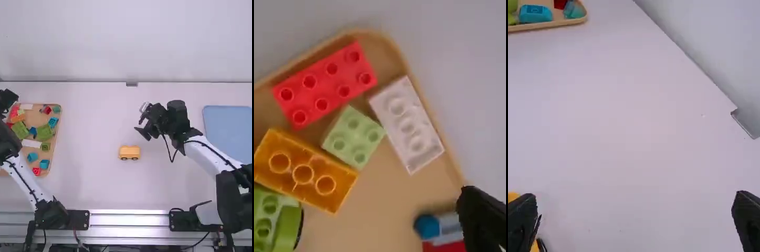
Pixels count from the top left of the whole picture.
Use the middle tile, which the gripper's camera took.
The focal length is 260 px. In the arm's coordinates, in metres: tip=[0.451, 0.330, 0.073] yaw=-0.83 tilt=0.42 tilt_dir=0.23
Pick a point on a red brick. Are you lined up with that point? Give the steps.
Red brick: at (324, 85)
Spot straight below the gripper: (320, 154)
Error right in the image ~ 0.004 m
Error up in the image ~ 0.042 m
Image right, in the arm's axes = (cos(yaw), sin(yaw)) = (cos(-0.83), sin(-0.83)) = (0.675, -0.738)
Image up, in the arm's axes = (-sin(yaw), cos(yaw)) = (0.738, 0.675)
Move = error right * image right + error up * image up = 0.004 * (0.675, -0.738) + 0.042 * (0.738, 0.675) = (0.034, 0.025) m
Goal = tip + move = (0.451, 0.330) + (0.034, 0.025) = (0.485, 0.355) m
Distance to move = sqrt(0.034**2 + 0.025**2) = 0.042 m
Lined up (within 0.02 m)? 0.042 >= 0.02, so no
